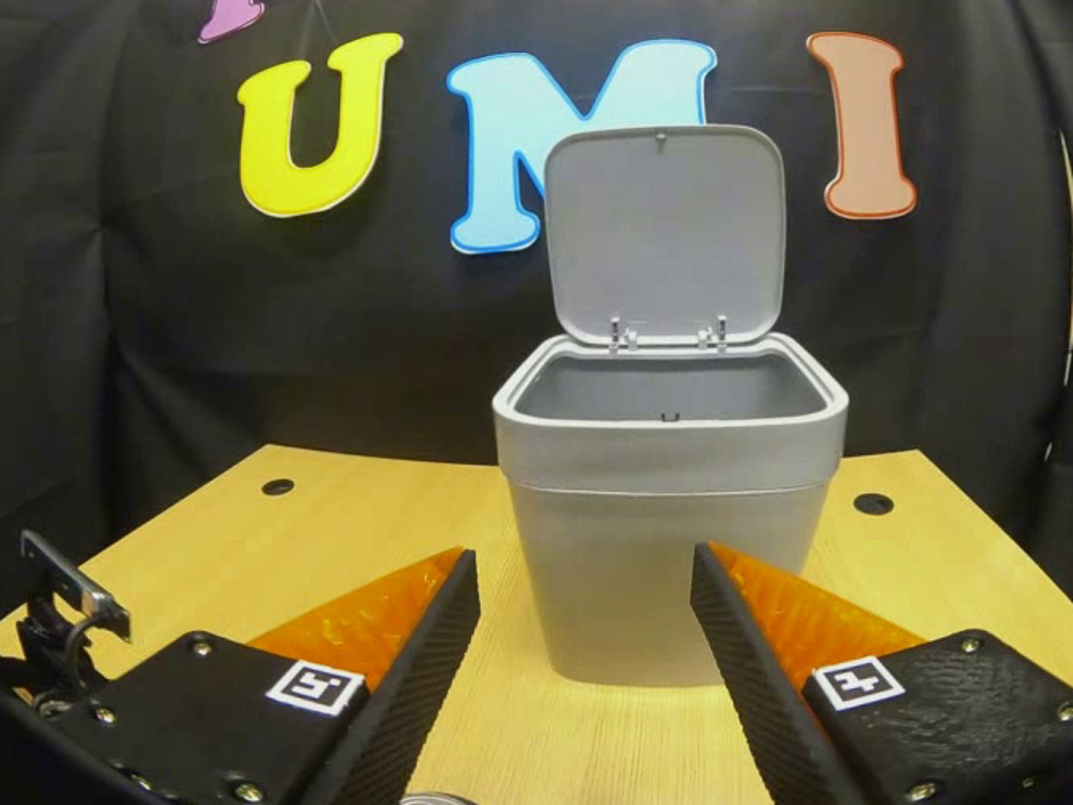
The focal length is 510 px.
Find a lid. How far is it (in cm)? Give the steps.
Position in the image: (666, 232)
Opposite edges: (545, 237), (786, 237)
Apparent size = 786 - 545 = 241 px
Actual size: about 19.1 cm
Depth = focal length * actual size / apparent size = 510 * 19.1 / 241 = 40.4 cm
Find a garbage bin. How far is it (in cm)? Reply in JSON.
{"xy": [666, 499], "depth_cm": 25.6}
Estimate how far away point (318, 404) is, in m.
0.717
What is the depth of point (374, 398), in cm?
70.2
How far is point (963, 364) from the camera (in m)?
0.589
